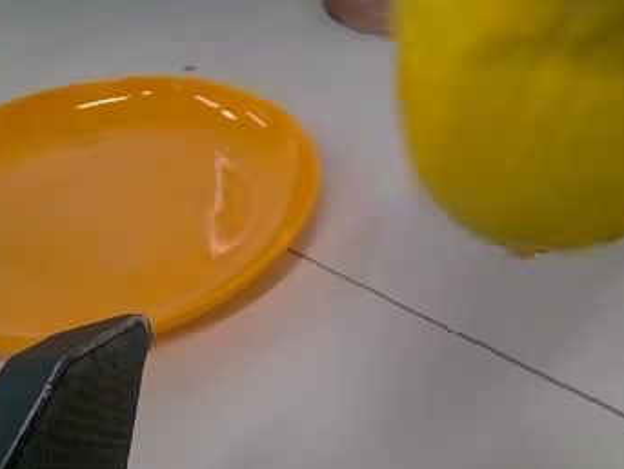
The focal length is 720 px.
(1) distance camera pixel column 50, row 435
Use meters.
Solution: Looks like 0.067 meters.
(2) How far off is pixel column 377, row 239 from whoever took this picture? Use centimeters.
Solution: Close to 31.3 centimeters.
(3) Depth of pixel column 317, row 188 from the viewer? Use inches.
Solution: Looks like 12.4 inches.
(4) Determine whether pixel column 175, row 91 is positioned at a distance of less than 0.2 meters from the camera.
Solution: nope
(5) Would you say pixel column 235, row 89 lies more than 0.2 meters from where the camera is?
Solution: yep
